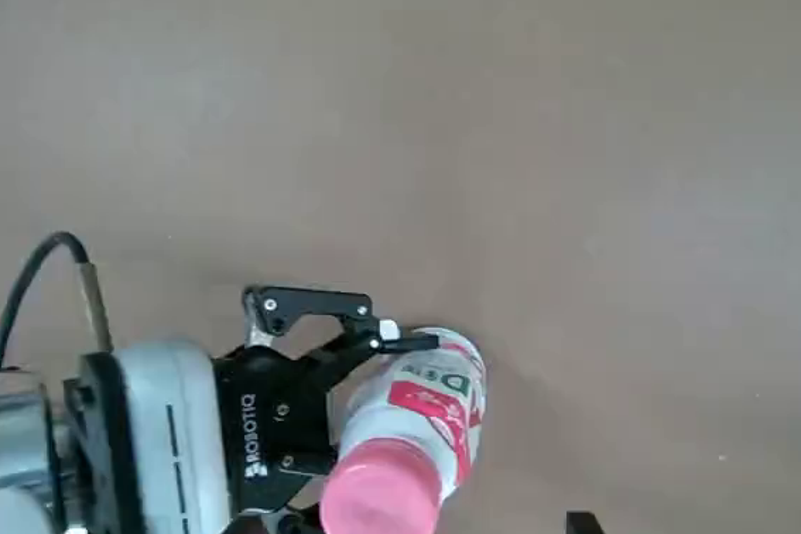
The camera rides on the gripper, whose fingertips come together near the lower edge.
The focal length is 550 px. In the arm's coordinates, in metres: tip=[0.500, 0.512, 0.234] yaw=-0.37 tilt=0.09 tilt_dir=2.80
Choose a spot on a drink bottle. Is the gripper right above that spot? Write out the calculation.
Drink bottle: at (420, 427)
Spot straight below the gripper: (430, 486)
Offset right in the image ≈ -0.007 m
Offset up in the image ≈ 0.011 m
Image right, in the arm's axes = (cos(yaw), sin(yaw)) = (cos(-0.37), sin(-0.37)) = (0.932, -0.362)
Image up, in the arm's axes = (-sin(yaw), cos(yaw)) = (0.362, 0.932)
Move = offset right · image right + offset up · image up = -0.007 · (0.932, -0.362) + 0.011 · (0.362, 0.932) = (-0.003, 0.013) m
Target = tip + move = (0.500, 0.512) + (-0.003, 0.013) = (0.497, 0.525) m
Length of the move = √((-0.003)² + 0.013²) = 0.013 m
Lined up (within 0.02 m)? 0.013 < 0.02, so yes
